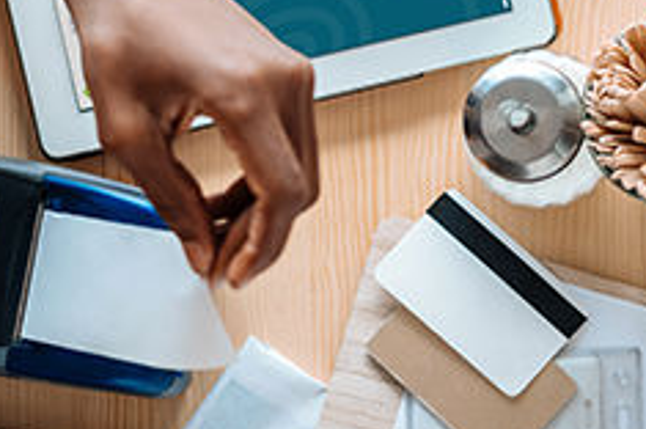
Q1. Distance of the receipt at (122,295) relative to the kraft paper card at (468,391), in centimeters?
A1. 15.8

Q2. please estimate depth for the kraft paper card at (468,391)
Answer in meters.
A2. 0.803

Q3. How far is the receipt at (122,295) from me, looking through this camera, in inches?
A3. 30.9

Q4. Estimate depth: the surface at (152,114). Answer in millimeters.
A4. 695

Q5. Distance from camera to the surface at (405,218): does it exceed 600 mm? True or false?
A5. True.

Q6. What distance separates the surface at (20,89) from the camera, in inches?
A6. 32.9

